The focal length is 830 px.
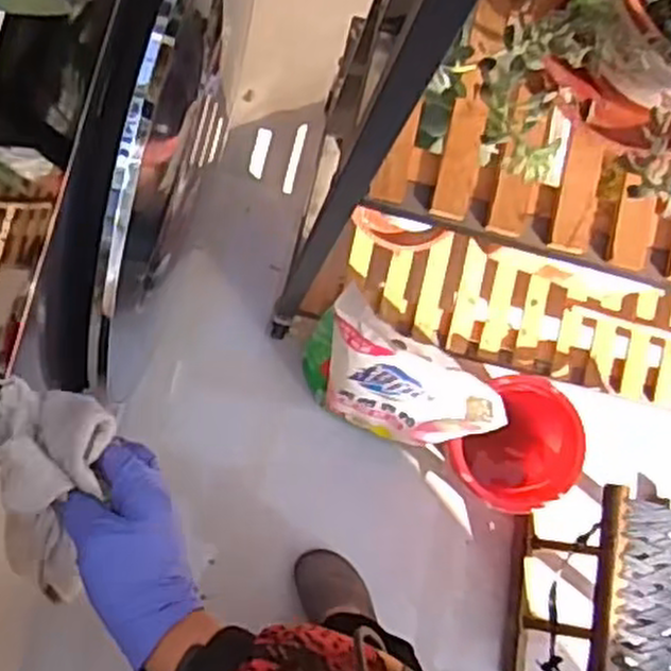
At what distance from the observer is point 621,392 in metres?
1.225

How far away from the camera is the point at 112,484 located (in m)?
0.491

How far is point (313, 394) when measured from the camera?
1275mm

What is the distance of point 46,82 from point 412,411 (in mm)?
644

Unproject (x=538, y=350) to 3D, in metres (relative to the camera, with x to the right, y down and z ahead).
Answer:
(0.291, 0.024, 1.213)

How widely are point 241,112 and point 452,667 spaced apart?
939 mm

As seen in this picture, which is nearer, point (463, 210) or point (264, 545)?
point (463, 210)

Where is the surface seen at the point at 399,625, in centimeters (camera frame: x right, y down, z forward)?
(10.2, 46.5, 130.2)

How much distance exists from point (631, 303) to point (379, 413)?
39.8 centimetres

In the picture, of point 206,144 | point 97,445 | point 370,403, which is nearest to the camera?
point 97,445

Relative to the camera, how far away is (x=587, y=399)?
123.9cm

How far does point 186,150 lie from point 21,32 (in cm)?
27.8

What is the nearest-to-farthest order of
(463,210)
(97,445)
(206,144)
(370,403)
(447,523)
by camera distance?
(97,445) < (463,210) < (206,144) < (370,403) < (447,523)

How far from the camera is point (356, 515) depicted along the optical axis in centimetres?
132.3

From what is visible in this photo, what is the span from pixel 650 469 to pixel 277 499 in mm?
604

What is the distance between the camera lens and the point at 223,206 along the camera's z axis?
1328 millimetres

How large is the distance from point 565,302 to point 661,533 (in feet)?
1.148

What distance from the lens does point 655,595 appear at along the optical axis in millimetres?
1056

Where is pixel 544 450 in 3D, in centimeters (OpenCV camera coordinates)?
(31.9, 17.9, 128.7)

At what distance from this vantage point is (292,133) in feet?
4.311

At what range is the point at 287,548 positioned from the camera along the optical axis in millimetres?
1357

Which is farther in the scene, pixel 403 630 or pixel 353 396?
pixel 403 630

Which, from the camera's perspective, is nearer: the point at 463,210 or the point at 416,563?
the point at 463,210
